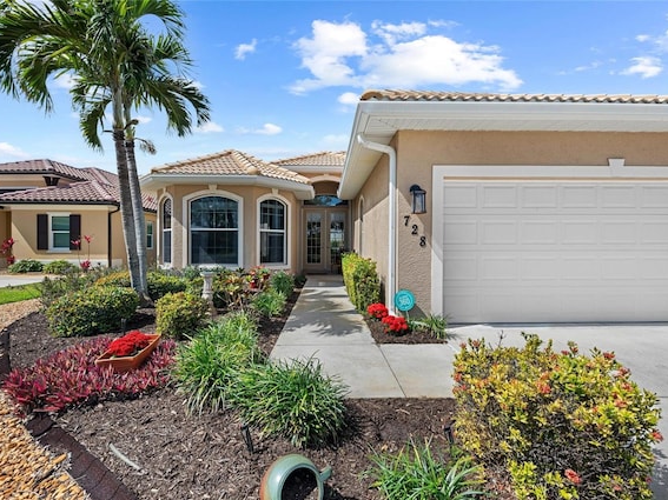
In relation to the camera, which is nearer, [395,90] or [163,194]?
[395,90]

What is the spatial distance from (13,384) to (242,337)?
2327 mm

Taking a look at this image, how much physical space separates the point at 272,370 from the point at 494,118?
4.99 meters

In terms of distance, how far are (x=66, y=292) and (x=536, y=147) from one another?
986 cm

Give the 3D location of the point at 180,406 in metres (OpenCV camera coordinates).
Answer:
(-1.49, 1.53, 3.45)

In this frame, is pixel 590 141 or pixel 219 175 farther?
pixel 219 175

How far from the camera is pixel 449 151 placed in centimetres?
620

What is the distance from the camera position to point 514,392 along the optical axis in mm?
2062

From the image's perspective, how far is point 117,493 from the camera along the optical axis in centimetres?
239

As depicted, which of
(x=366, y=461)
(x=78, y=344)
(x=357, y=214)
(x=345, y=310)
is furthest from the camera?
(x=357, y=214)

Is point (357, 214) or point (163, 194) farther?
point (357, 214)

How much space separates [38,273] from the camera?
52.5ft

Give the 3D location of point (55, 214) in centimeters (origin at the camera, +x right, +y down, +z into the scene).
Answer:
(-1324, -168, 1684)

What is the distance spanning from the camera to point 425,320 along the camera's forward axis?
20.0ft

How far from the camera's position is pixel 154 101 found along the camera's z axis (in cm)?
833

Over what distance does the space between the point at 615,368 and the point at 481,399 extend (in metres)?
0.84

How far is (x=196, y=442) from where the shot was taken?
289 cm

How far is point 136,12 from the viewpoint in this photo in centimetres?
664

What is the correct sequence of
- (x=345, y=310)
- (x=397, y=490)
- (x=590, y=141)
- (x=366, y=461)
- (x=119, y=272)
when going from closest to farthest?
(x=397, y=490), (x=366, y=461), (x=590, y=141), (x=345, y=310), (x=119, y=272)

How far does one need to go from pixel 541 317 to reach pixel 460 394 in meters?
4.90

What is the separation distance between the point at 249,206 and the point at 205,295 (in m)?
4.18

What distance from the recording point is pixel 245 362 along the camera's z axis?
375 cm

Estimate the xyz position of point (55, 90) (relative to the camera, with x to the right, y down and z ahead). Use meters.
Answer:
(-6.08, -3.50, 7.73)
